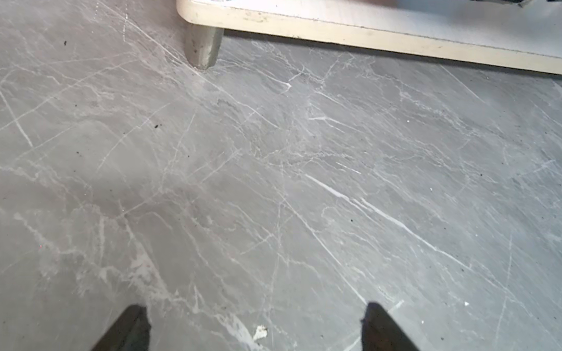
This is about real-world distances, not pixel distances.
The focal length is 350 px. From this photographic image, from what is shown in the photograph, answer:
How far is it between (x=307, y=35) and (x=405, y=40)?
0.214ft

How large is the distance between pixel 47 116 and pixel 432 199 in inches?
10.19

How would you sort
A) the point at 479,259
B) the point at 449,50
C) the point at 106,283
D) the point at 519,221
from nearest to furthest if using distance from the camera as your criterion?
the point at 106,283 < the point at 449,50 < the point at 479,259 < the point at 519,221

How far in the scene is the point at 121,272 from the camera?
0.18 m

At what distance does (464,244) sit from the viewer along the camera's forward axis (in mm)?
259

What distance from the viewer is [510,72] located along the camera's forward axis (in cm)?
34.8

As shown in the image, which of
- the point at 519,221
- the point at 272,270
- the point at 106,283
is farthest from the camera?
the point at 519,221

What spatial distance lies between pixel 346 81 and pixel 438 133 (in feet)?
0.28

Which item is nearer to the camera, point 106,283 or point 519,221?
point 106,283

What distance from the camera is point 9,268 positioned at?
0.550 feet

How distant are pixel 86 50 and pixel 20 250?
0.12m

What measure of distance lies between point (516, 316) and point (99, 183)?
0.896 ft

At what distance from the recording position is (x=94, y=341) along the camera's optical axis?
0.17m

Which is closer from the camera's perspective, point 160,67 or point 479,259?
point 160,67

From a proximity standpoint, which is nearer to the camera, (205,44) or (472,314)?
(205,44)

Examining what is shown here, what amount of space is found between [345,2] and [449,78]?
154 mm

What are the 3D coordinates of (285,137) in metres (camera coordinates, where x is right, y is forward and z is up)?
(0.003, 0.241, 0.026)

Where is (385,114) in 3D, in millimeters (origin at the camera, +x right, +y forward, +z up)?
(81, 278, 46)

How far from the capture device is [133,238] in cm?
19.0

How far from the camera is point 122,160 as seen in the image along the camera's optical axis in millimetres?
201

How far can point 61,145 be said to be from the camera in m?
0.19

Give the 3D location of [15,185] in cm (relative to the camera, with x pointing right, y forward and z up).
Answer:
(-14.1, 17.9, -0.5)

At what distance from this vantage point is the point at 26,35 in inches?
8.04
